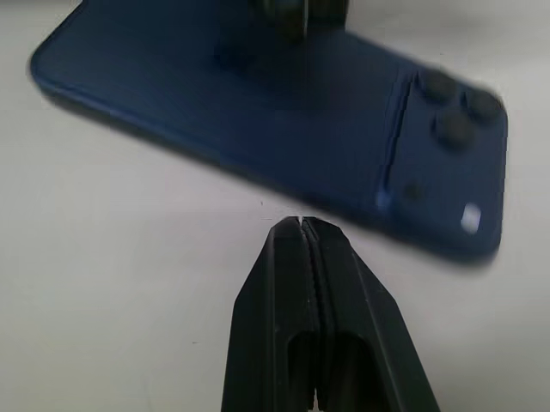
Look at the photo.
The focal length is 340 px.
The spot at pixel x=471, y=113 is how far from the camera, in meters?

About 0.124 meters.

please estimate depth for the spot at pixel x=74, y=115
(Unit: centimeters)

10.7 centimeters.

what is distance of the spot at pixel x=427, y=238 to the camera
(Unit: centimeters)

Roughly 10.5 centimeters from the viewpoint.

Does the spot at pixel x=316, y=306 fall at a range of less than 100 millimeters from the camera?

yes

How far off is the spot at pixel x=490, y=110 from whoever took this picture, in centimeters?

Roughly 12.7 centimeters.

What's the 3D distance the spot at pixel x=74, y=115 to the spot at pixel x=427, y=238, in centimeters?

11.7 centimeters

